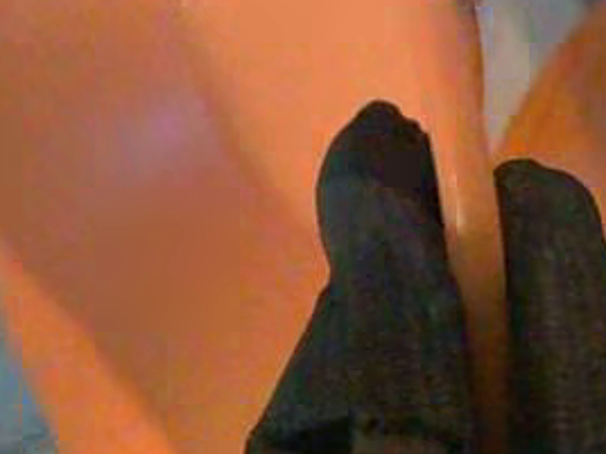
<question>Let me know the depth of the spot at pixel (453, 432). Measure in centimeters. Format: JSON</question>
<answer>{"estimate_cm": 6.2}</answer>
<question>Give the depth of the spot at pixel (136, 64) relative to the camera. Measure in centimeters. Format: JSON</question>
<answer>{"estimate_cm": 22.8}</answer>
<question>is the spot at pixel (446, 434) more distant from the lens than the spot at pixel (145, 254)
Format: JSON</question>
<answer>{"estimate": false}</answer>
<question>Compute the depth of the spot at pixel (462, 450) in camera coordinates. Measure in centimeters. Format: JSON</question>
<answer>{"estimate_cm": 6.2}</answer>
